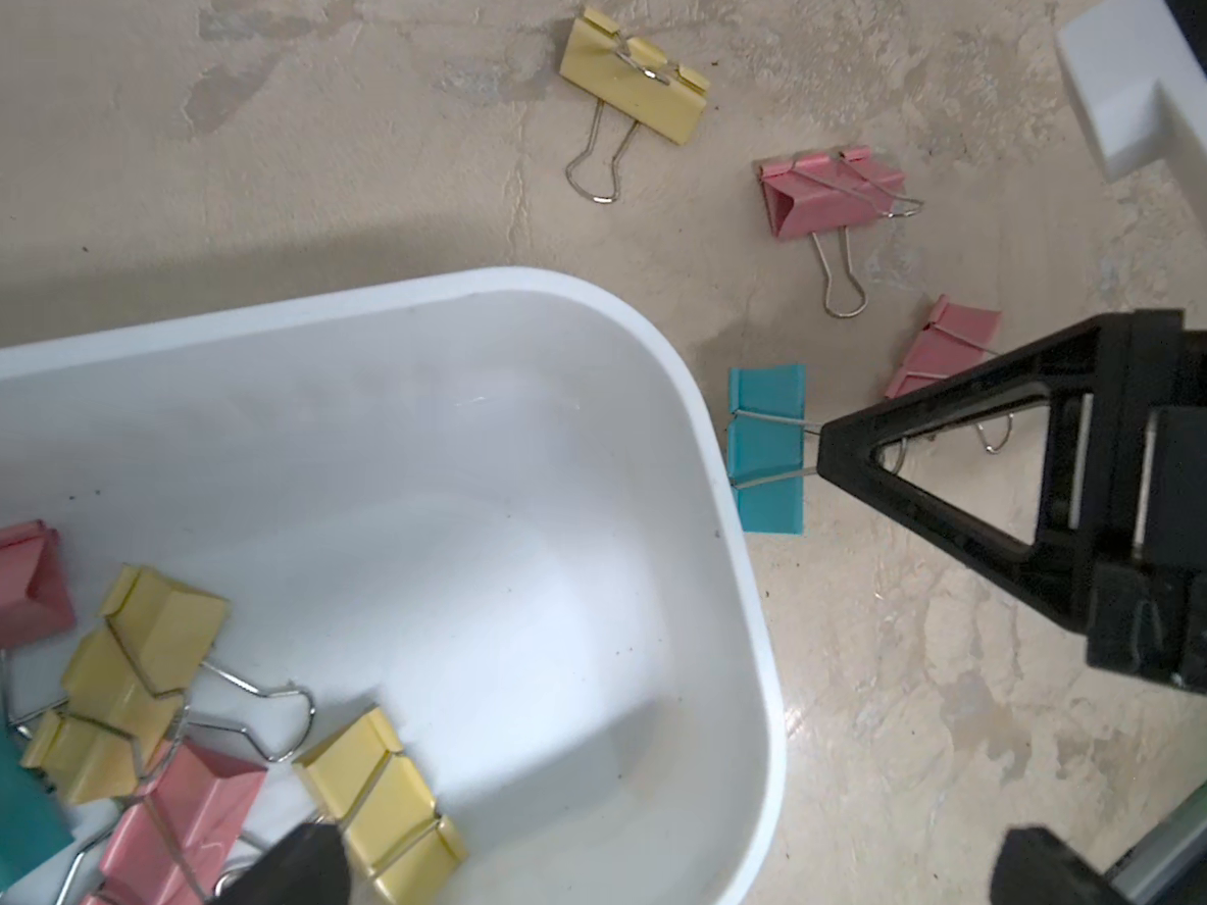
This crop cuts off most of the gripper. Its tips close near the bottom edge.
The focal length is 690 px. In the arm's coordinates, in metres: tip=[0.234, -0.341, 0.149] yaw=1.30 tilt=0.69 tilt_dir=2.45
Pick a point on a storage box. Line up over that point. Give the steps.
Storage box: pixel (537, 468)
Where the gripper would land: (551, 704)
Error right in the image ≈ -0.007 m
Error up in the image ≈ 0.069 m
Image right, in the arm's axes = (cos(yaw), sin(yaw)) = (cos(1.30), sin(1.30)) = (0.267, 0.964)
Image up, in the arm's axes = (-sin(yaw), cos(yaw)) = (-0.964, 0.267)
Move = error right × image right + error up × image up = -0.007 × (0.267, 0.964) + 0.069 × (-0.964, 0.267) = (-0.068, 0.012) m
Target = tip + move = (0.234, -0.341) + (-0.068, 0.012) = (0.166, -0.329) m
Distance to move = √((-0.068)² + 0.012²) = 0.069 m
Lined up before moving (within 0.02 m)? 0.069 ≥ 0.02, so no
